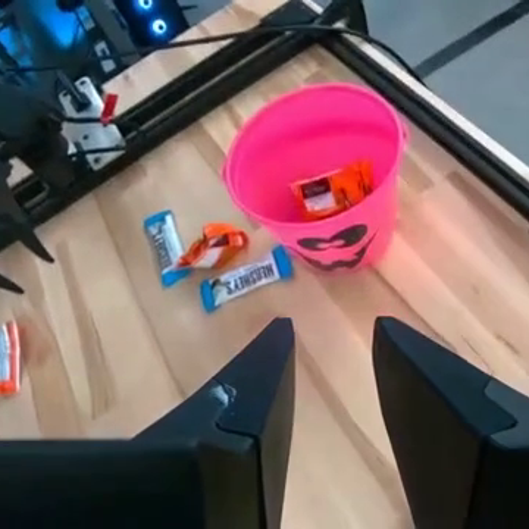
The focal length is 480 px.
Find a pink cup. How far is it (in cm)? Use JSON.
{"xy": [329, 125], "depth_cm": 44.4}
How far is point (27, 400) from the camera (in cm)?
48.3
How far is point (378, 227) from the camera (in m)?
0.401
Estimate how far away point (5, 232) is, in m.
0.588
